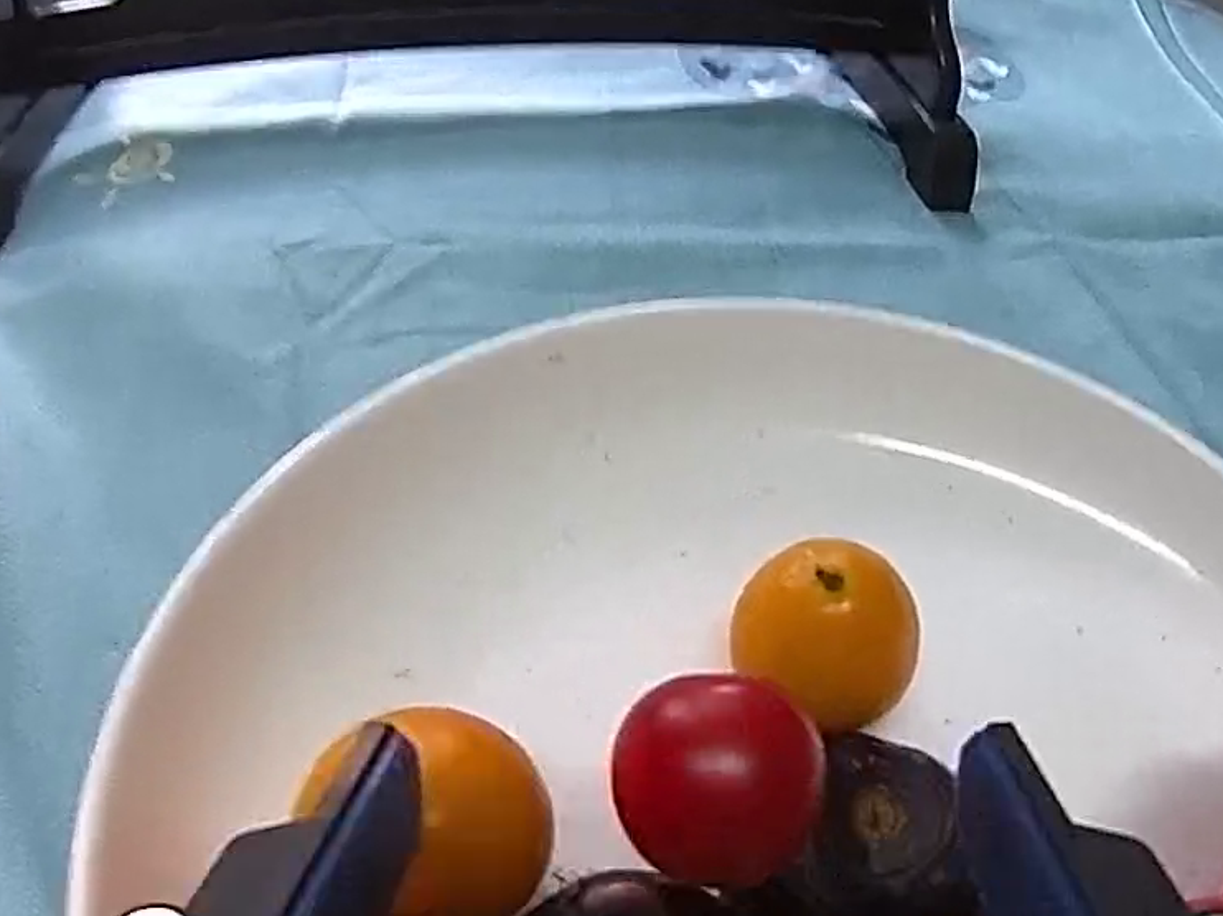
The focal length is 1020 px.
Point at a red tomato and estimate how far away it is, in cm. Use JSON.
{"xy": [719, 778], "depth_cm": 13.2}
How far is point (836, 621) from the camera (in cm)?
16.6
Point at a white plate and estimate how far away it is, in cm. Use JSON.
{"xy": [1016, 420], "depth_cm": 23.1}
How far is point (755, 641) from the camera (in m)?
0.172
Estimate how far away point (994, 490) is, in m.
0.229
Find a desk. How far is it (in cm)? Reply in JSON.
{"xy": [521, 206], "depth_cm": 30.3}
